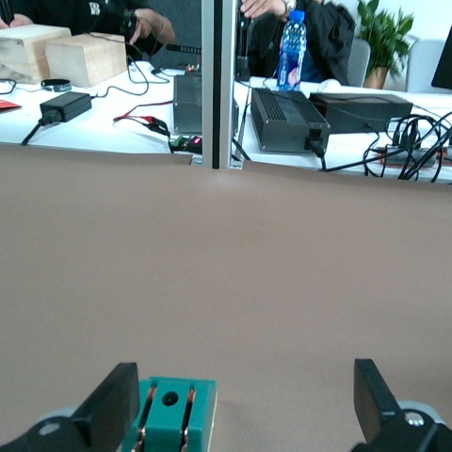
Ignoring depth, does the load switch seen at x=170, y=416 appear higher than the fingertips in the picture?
no
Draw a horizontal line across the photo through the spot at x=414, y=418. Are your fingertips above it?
yes
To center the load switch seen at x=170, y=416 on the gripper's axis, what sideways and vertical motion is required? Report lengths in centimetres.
left by 4.2 centimetres, then down by 3.7 centimetres
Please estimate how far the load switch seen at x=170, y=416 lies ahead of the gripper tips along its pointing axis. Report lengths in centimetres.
around 2.2 centimetres
